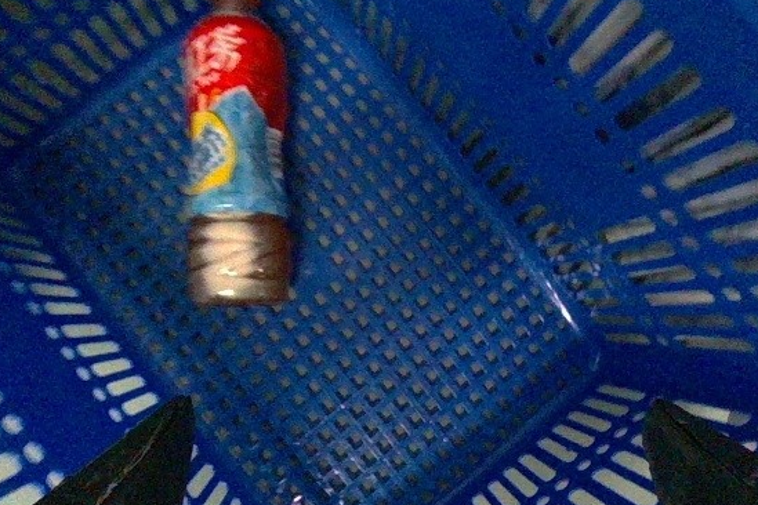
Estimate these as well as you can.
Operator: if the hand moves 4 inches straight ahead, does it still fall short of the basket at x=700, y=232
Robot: Yes.
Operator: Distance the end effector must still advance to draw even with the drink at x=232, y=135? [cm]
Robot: About 25.0 centimetres.
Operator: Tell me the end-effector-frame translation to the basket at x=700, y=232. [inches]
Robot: 5.4 inches to the right / 1.1 inches down / 5.8 inches forward.
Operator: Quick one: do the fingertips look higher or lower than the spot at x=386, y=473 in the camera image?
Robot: Higher.
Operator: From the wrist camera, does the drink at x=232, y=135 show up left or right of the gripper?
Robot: Left.
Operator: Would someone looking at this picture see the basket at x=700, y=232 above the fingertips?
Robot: Yes.
